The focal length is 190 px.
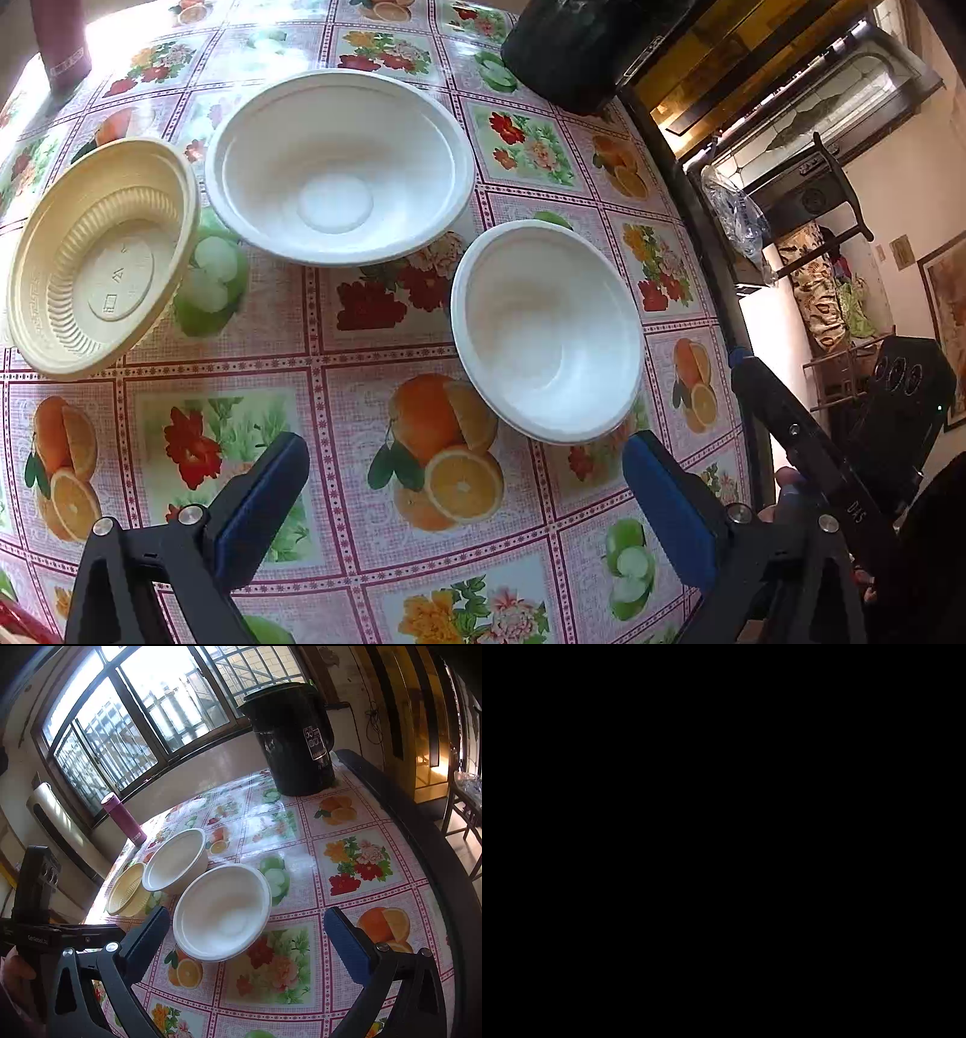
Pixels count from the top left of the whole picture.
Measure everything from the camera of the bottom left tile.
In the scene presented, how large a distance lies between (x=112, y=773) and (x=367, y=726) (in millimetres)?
2171

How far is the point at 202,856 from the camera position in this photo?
0.985ft

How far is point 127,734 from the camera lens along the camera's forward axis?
3.529ft

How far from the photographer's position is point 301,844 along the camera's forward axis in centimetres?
28.4

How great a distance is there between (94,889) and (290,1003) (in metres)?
2.44

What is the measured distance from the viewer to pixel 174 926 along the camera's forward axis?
213 mm

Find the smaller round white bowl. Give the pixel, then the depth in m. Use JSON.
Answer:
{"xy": [221, 913], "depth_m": 0.257}

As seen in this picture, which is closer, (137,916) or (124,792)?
(137,916)

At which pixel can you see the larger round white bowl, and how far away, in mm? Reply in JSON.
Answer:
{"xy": [175, 861], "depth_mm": 376}

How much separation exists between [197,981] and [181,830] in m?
0.43

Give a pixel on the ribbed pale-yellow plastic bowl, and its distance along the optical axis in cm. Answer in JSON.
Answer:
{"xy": [127, 890], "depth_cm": 40.1}

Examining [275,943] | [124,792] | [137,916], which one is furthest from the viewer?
[124,792]

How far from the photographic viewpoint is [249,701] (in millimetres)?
271

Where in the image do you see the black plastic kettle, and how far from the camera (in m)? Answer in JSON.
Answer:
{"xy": [291, 739], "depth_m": 0.305}

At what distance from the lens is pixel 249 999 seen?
6.16 inches

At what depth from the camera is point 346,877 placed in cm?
21.1

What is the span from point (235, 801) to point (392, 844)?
404 millimetres

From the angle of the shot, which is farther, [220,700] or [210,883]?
[220,700]

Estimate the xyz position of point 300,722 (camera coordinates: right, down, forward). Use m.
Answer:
(0.104, -0.248, 0.278)

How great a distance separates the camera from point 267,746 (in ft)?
1.14

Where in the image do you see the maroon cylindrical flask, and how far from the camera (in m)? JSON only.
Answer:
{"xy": [123, 819], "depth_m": 0.548}

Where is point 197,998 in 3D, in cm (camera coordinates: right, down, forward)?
(-6.1, 18.1, 17.5)
